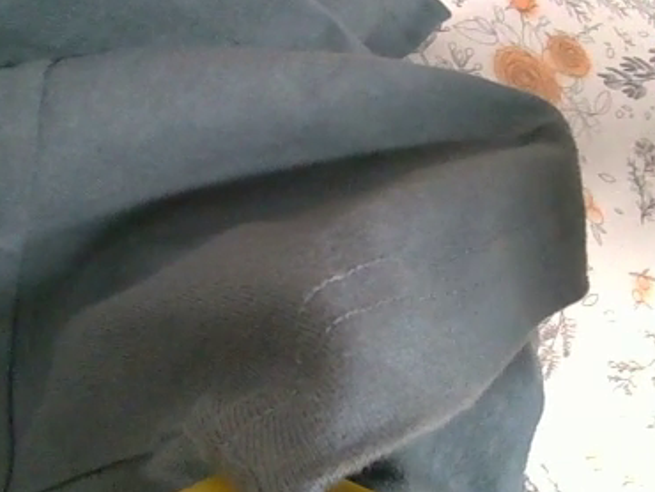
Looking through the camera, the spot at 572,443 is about 268 mm away.
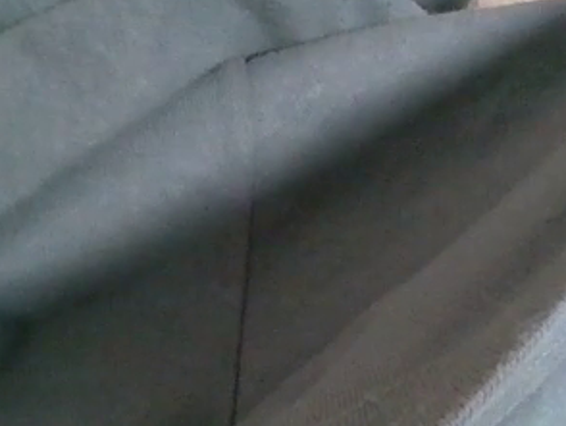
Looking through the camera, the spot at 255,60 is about 185 mm away.
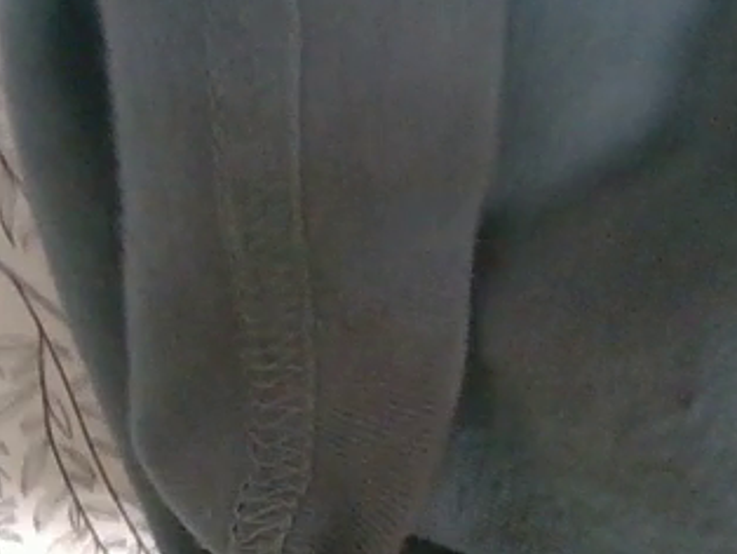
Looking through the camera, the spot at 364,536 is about 90 mm away.
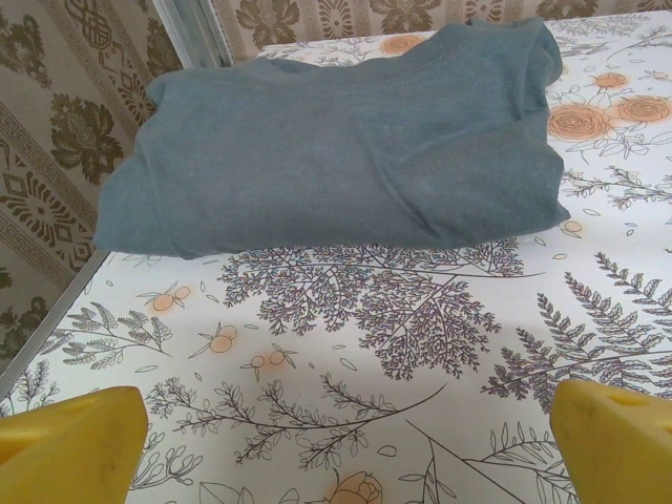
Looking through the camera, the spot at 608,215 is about 204 mm away.
